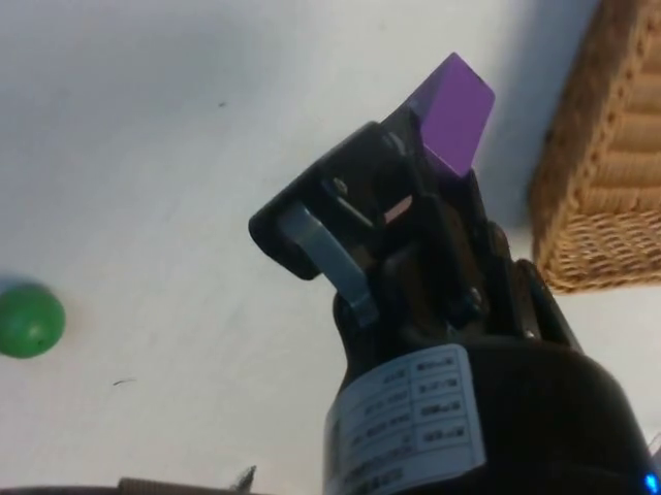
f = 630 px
How far is the point at (146, 42) from where the picture was taken? Give it in centimetres.
32.5
hey which is further back, the point at (55, 32) or the point at (153, 347)
point at (153, 347)
How far apart, point to point, are the point at (95, 147) and the point at (153, 347)? Give it in centimetres.
15.7
Range to the point at (95, 147)? Give it in centimetres.
35.2
How far does the camera sit from the point at (427, 52)? Give it in centimetres.
36.5
Depth estimate for the point at (222, 46), please. Give it in centimetres.
33.5
